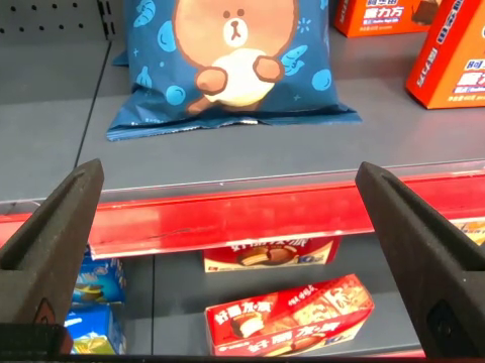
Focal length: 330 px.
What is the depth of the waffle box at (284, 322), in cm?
50.3
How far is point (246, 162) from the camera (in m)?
0.25
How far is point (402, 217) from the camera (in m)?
0.10
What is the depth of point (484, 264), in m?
0.08
